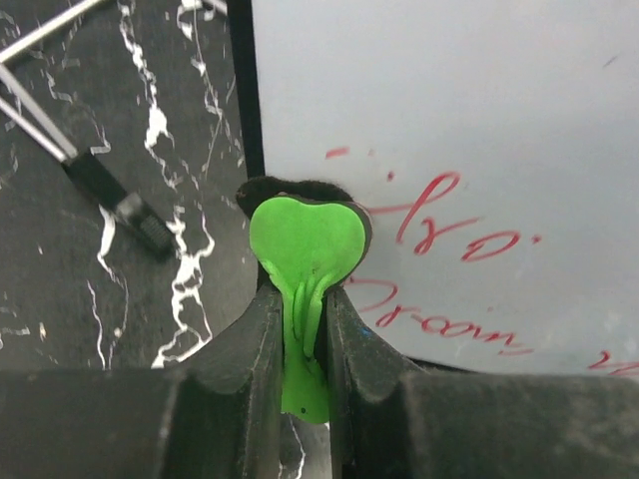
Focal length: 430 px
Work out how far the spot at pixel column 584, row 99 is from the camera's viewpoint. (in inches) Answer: approx. 3.9 inches
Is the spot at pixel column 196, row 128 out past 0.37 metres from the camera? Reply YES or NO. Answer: NO
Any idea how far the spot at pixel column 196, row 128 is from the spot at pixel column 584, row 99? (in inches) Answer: approx. 8.7 inches
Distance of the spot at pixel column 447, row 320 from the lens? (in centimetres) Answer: approx. 18.5 centimetres
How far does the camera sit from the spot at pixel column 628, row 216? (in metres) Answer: approx. 0.123 metres
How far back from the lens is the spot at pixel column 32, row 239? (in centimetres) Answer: approx. 23.1 centimetres
